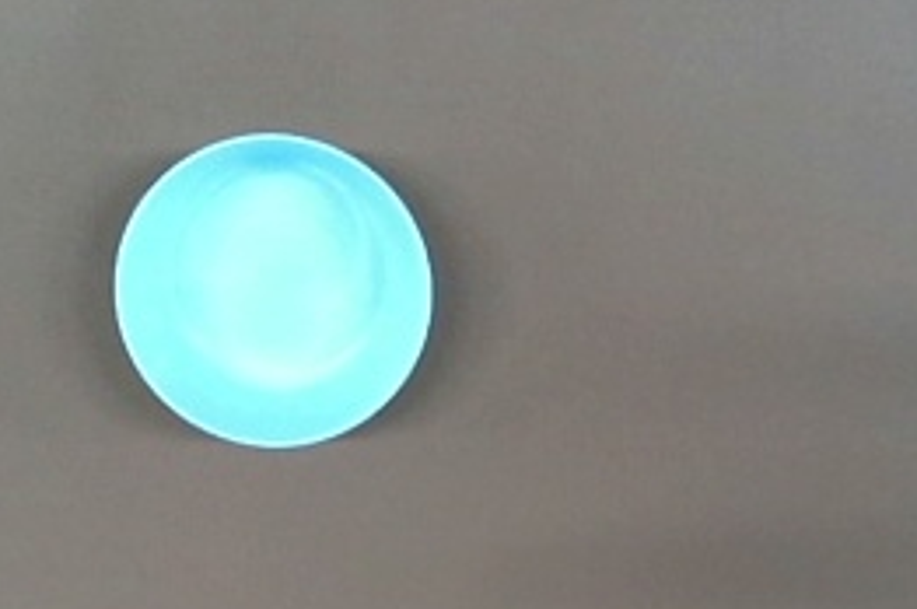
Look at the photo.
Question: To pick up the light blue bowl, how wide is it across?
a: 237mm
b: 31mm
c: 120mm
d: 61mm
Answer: c

